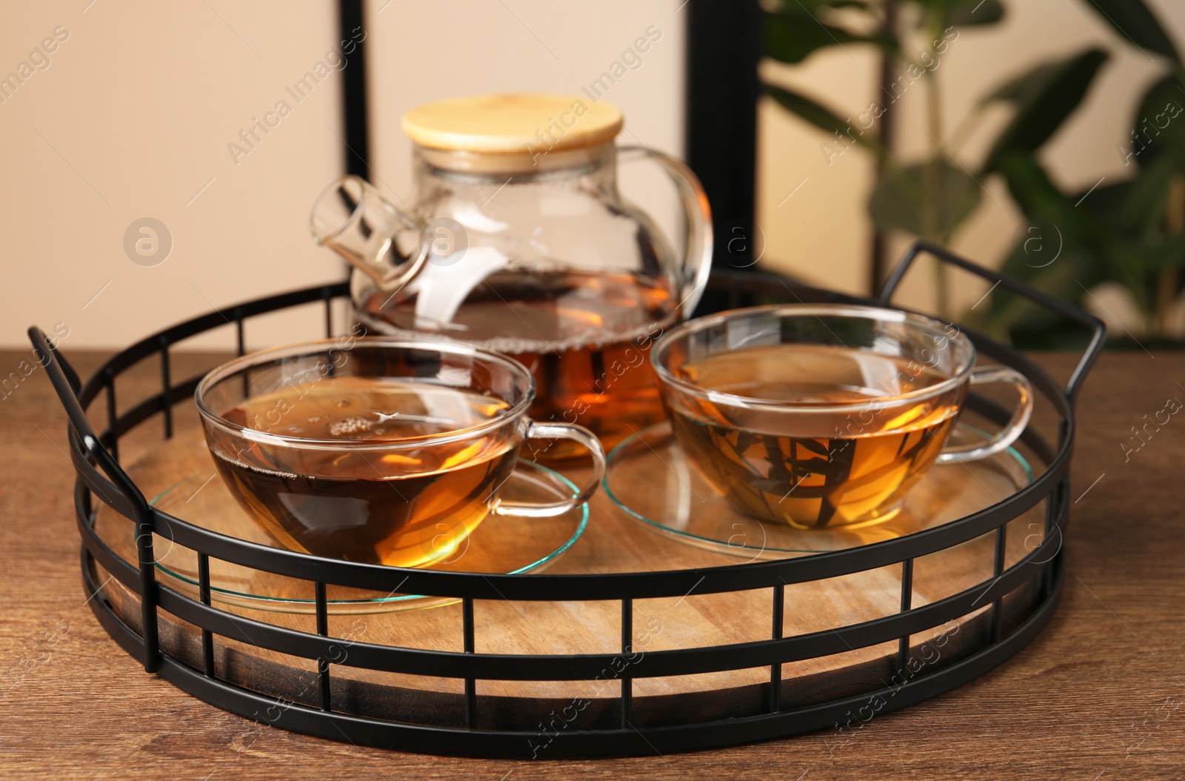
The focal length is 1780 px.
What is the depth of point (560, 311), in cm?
63.6
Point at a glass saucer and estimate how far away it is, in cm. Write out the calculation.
Position in the image: (280, 593)
Endpoints: (95, 525), (572, 543)
Size in the image = √((572 − 95)² + (543 − 525)²) = 477 px
Real size ≈ 15.5 cm
Distance from the camera = focal length × real size ÷ size in the image = 1780 × 15.5 ÷ 477 = 57.8 cm
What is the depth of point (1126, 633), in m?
0.566
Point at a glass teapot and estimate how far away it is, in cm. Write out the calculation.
Position in the image: (529, 251)
Endpoints: (347, 177), (667, 326)
Size in the image = √((667 − 347)² + (326 − 177)²) = 353 px
Real size ≈ 12.5 cm
Distance from the camera = focal length × real size ÷ size in the image = 1780 × 12.5 ÷ 353 = 63.0 cm
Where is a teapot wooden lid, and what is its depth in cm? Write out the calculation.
Position in the image: (512, 122)
Endpoints: (403, 124), (621, 122)
Size in the image = √((621 − 403)² + (124 − 122)²) = 218 px
Real size ≈ 7.6 cm
Distance from the camera = focal length × real size ÷ size in the image = 1780 × 7.6 ÷ 218 = 62.1 cm
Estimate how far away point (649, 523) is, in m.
0.588
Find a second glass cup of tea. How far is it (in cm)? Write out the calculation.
Position in the image: (375, 443)
Endpoints: (207, 436), (602, 454)
Size in the image = √((602 − 207)² + (454 − 436)²) = 395 px
Real size ≈ 12.1 cm
Distance from the camera = focal length × real size ÷ size in the image = 1780 × 12.1 ÷ 395 = 54.5 cm
